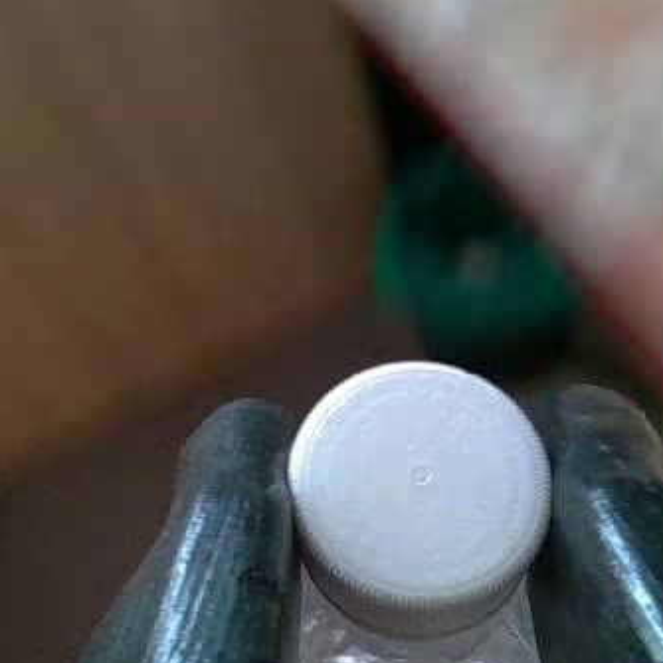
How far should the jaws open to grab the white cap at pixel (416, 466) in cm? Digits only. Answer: 2.6
